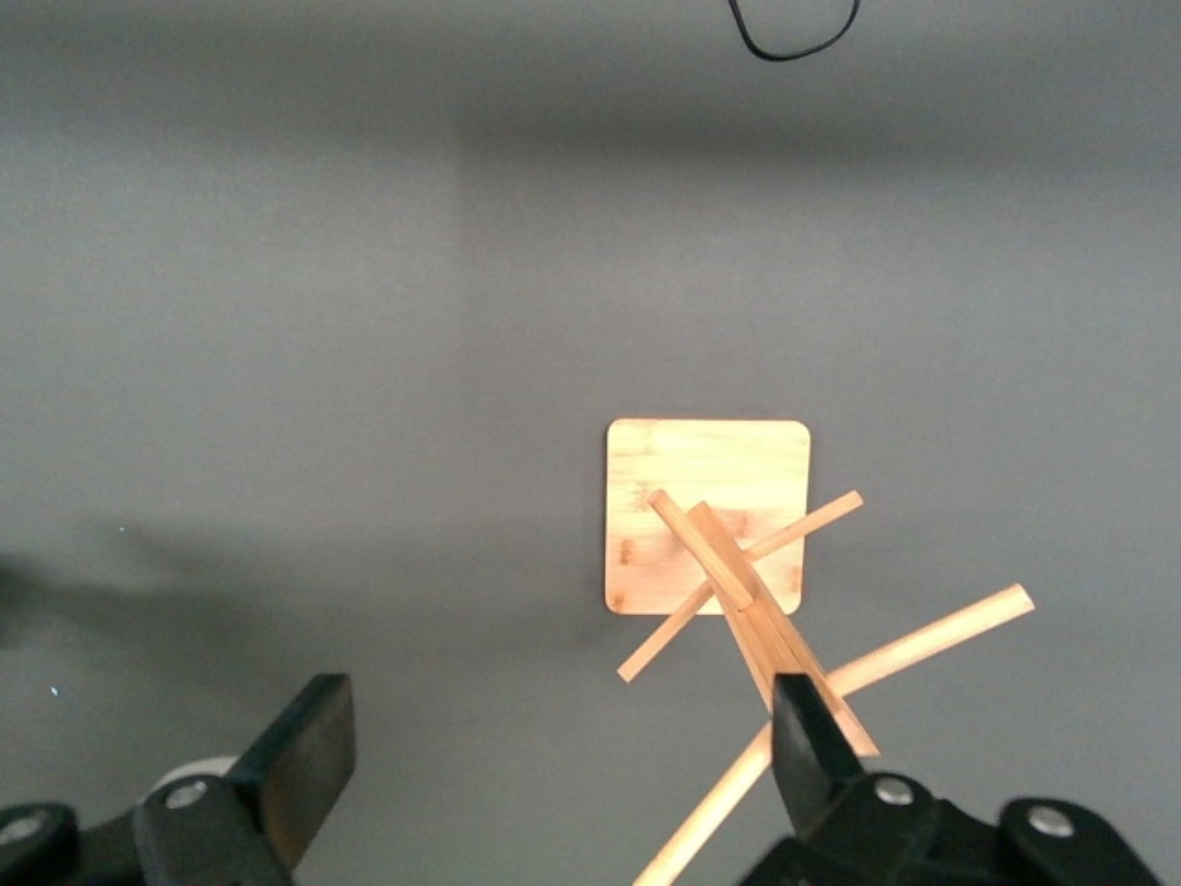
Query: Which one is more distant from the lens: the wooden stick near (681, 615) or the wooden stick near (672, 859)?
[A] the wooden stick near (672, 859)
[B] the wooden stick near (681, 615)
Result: B
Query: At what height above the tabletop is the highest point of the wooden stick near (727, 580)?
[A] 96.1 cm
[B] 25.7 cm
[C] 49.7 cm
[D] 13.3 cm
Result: B
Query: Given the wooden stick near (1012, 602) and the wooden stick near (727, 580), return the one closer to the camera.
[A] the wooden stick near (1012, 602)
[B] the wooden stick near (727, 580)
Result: A
